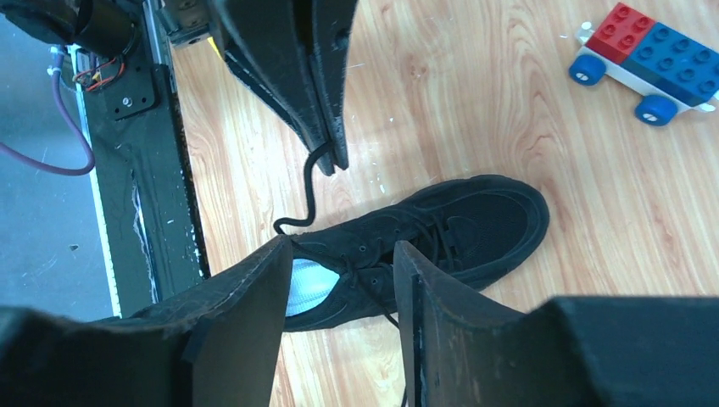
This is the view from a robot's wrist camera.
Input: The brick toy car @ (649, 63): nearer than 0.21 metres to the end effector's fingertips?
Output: nope
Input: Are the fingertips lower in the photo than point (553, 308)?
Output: nope
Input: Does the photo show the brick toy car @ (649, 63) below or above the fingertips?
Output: above
